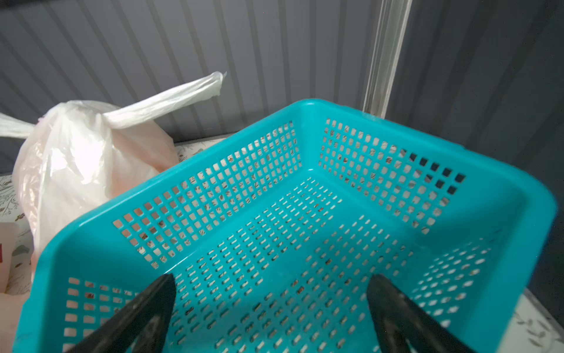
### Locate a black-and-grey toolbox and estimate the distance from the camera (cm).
I don't see a black-and-grey toolbox.

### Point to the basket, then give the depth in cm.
214,189, 25 cm

